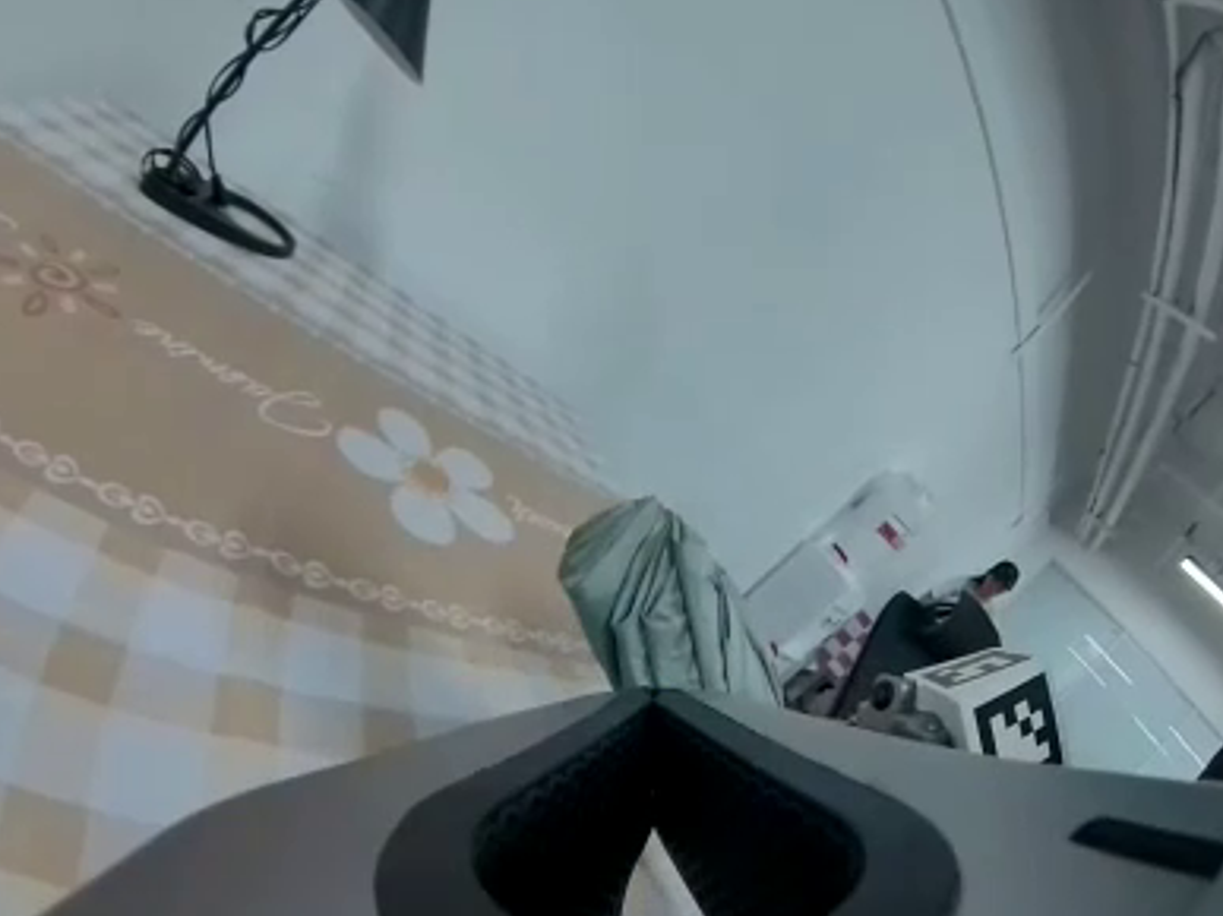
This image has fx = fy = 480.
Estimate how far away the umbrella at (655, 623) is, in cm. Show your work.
True size ≈ 6.7 cm
Opposite edges: (596, 653), (732, 585)
Apparent size = √((732 - 596)² + (653 - 585)²) = 152 px
Depth = focal length × true size / apparent size = 480 × 6.7 / 152 = 21.2 cm
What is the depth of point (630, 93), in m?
0.761
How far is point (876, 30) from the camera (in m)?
0.825
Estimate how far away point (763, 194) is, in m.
0.978
